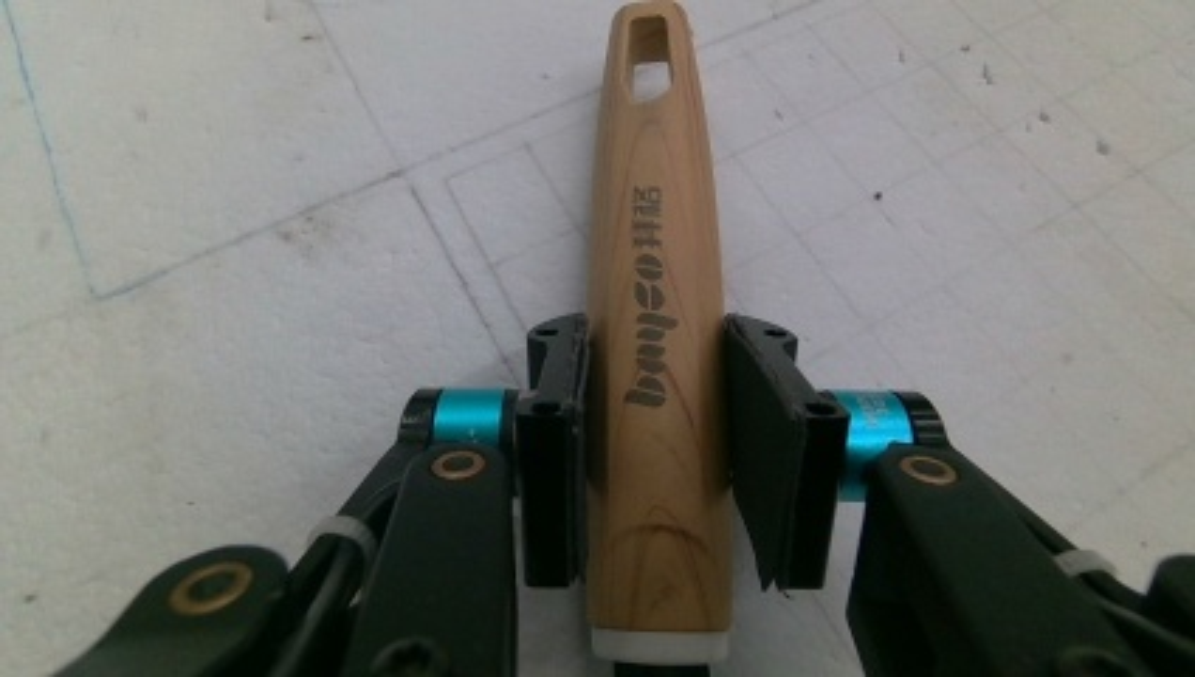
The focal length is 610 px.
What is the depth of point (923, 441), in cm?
7.7
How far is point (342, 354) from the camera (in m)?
0.117
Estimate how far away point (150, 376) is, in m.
0.114
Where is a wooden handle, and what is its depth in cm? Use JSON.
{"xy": [658, 576], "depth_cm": 7.8}
